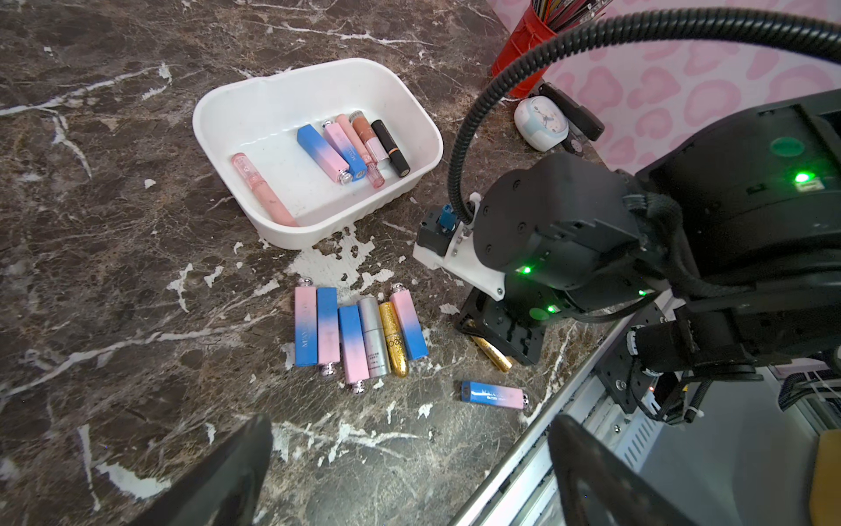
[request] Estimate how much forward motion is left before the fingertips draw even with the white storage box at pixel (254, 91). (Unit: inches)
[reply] 11.1 inches.
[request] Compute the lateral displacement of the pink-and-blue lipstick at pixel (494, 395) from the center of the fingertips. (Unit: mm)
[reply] Right: 92 millimeters.
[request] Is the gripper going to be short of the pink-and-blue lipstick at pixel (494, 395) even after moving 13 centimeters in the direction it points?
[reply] Yes.
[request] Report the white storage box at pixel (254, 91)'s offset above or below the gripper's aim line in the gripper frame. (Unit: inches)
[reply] Up: 3.9 inches.
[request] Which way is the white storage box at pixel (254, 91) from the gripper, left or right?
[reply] Left.
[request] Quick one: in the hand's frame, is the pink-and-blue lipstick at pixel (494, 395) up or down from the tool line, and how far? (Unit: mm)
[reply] Down: 180 millimeters.
